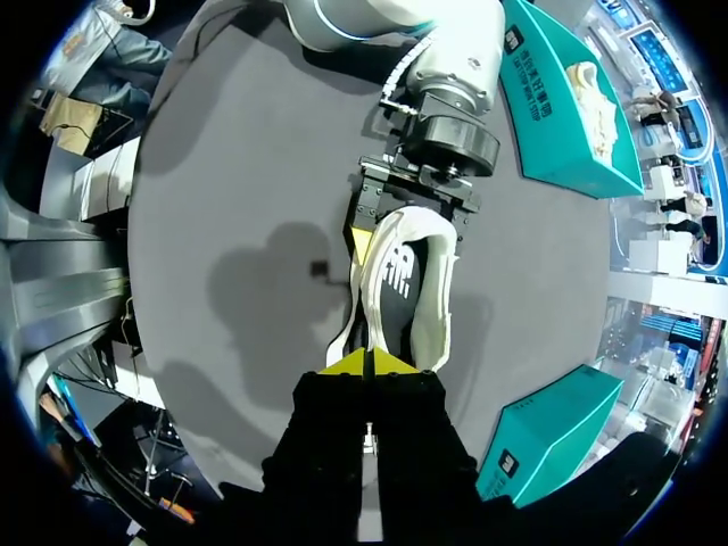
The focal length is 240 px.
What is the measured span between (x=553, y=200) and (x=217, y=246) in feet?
1.72

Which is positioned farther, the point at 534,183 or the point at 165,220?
the point at 534,183

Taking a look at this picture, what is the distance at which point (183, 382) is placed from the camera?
0.25m

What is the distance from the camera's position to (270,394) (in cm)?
27.5

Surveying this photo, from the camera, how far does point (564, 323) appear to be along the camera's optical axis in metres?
0.35

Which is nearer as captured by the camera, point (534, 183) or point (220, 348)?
point (220, 348)

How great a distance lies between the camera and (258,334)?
269mm

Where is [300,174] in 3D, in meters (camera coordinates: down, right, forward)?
(-0.104, -0.081, 0.265)

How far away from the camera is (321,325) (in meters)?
0.28

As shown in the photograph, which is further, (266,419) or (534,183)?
(534,183)

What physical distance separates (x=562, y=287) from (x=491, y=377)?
213 mm

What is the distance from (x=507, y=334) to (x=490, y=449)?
0.915 feet

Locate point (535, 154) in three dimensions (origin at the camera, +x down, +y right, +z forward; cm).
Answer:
(-16.4, 25.2, 27.5)

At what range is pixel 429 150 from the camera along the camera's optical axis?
0.17m

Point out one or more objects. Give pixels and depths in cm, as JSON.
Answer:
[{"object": "dark insole", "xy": [398, 273], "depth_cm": 24.9}]

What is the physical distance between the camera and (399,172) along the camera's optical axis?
21.8 cm

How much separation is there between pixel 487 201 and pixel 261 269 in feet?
1.02

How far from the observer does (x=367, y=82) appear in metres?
0.27
